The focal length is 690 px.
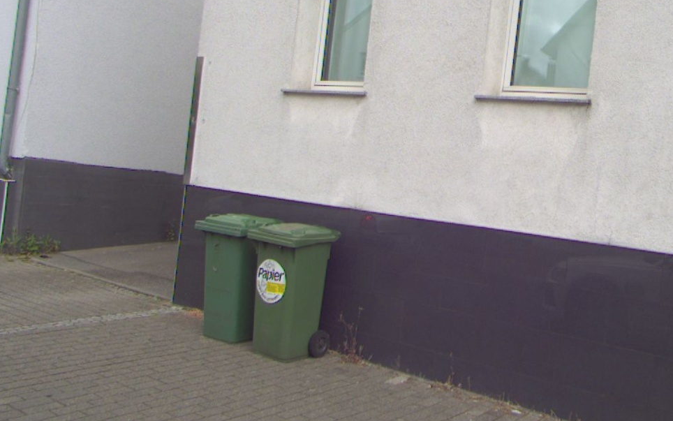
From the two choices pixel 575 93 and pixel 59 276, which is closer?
pixel 575 93

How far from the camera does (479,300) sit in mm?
4555

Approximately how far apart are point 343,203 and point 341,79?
1.06m

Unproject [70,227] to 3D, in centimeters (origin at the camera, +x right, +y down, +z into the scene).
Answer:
(-311, 20, 902)

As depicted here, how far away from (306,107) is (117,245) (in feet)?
15.4

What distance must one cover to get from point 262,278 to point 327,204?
78 centimetres

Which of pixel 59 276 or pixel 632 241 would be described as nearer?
pixel 632 241

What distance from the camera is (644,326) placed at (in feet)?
12.6

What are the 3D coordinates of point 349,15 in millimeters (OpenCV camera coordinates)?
(120, -1566, 5797)

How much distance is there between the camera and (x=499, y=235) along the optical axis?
448cm

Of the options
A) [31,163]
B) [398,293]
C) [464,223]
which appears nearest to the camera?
[464,223]

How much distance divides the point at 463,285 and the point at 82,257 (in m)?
5.52

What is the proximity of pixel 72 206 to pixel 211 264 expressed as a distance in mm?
4161

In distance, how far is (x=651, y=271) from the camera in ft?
12.5

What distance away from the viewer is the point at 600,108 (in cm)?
409

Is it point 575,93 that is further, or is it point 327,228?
point 327,228

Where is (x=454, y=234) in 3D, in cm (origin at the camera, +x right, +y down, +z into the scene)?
(82, 16, 471)

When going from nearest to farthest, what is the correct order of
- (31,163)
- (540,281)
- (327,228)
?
(540,281)
(327,228)
(31,163)

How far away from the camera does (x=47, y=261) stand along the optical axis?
27.7 feet

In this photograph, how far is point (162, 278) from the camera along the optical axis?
25.7 feet

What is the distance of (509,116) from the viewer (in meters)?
4.49

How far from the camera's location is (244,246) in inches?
210

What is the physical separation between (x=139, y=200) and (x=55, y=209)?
1070 mm
